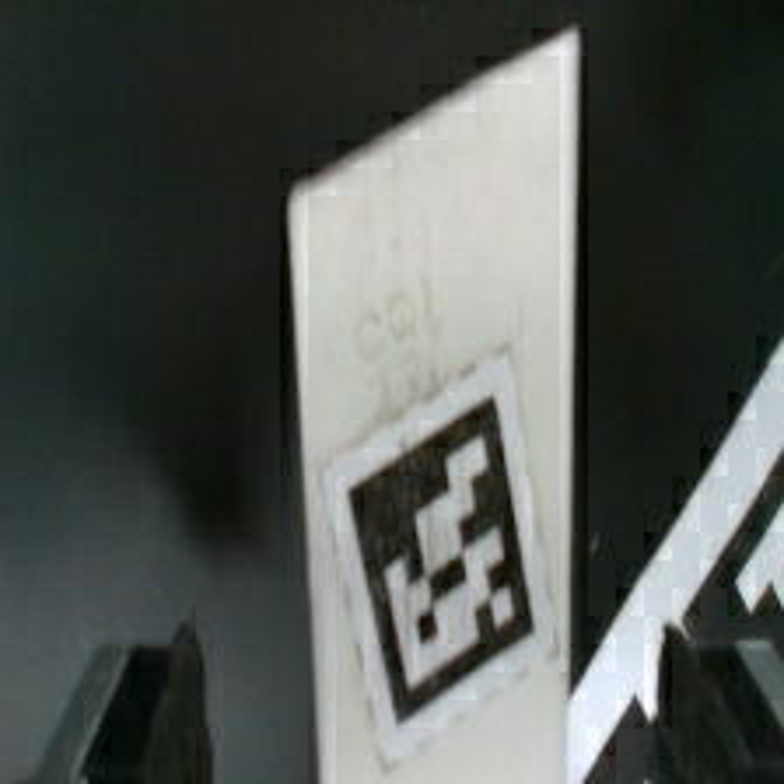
Operator: Please work out how wide the square black-and-white tag seen at x=435, y=516 is.
A: 1.0 inches
B: 1.8 inches
C: 0.5 inches
Robot: A
